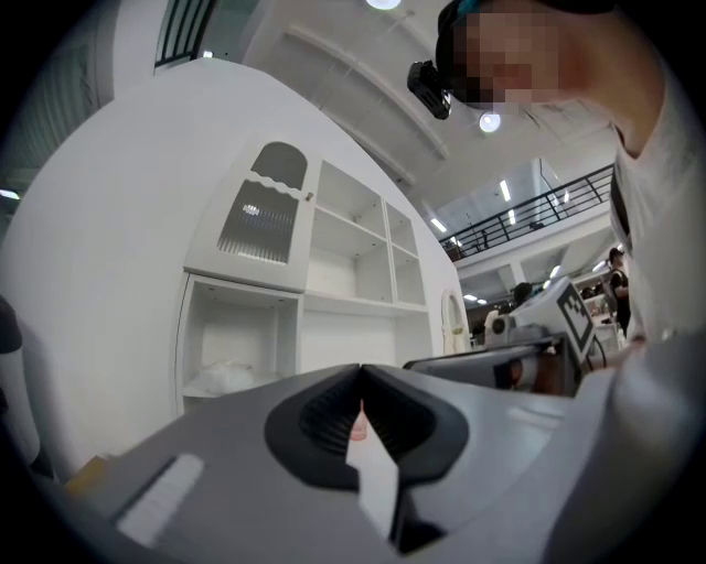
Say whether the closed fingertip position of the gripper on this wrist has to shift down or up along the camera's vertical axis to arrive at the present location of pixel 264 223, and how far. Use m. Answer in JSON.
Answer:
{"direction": "up", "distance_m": 0.217}

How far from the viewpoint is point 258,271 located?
0.37 meters

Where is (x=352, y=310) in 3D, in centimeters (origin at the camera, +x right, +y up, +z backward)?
(-1.6, -12.2, -70.7)

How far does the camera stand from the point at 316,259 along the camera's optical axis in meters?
0.79

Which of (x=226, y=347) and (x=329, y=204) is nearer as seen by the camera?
(x=226, y=347)

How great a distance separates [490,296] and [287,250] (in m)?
7.05

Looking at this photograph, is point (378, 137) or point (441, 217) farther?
point (441, 217)

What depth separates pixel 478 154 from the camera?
3.60m

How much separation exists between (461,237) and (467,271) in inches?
75.11

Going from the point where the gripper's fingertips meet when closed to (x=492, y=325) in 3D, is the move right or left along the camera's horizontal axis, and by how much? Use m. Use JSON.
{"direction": "right", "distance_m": 0.148}

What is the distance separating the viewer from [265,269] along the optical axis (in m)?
0.38

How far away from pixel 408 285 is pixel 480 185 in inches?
240.76

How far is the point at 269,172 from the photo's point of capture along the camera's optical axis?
1.485ft

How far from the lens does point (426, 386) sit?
0.215ft

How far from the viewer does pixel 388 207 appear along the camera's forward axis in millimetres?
947

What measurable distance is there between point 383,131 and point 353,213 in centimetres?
460.9

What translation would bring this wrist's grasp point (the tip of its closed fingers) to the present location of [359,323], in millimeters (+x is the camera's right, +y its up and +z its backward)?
(7, -163, -741)

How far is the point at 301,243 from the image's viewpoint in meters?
0.47

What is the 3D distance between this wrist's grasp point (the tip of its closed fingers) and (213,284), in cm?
38.5

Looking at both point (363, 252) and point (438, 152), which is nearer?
point (363, 252)

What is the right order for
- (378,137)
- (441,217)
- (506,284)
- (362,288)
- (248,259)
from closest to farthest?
(248,259)
(362,288)
(378,137)
(506,284)
(441,217)

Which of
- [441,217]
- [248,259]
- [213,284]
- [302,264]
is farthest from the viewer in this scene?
[441,217]

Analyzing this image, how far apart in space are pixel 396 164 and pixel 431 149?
1192 millimetres

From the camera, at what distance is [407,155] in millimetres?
4262

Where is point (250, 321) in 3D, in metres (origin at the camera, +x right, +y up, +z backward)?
(-0.375, -0.140, -0.529)

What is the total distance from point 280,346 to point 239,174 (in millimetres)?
555

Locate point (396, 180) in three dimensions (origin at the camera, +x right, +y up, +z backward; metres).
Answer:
(1.293, 3.272, -4.764)
